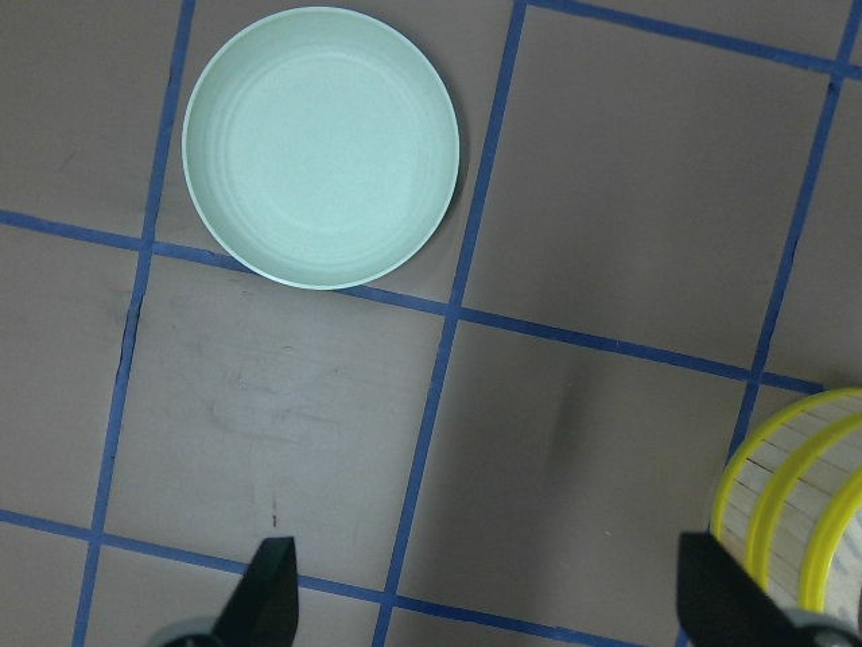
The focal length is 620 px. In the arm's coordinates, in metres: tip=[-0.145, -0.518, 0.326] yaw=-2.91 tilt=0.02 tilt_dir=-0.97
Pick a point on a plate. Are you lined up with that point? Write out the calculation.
Plate: at (321, 147)
Where the gripper would land: (454, 364)
Gap right in the picture ~ -0.099 m
Gap up in the picture ~ 0.166 m
Picture right, in the arm's axes = (cos(yaw), sin(yaw)) = (cos(-2.91), sin(-2.91)) = (-0.973, -0.230)
Picture up, in the arm's axes = (-sin(yaw), cos(yaw)) = (0.230, -0.973)
Move = gap right * picture right + gap up * picture up = -0.099 * (-0.973, -0.230) + 0.166 * (0.230, -0.973) = (0.135, -0.139) m
New position = tip + move = (-0.145, -0.518) + (0.135, -0.139) = (-0.010, -0.657) m
Length of the move = sqrt(0.135**2 + (-0.139)**2) = 0.194 m
Lined up (within 0.02 m)? 0.194 >= 0.02, so no
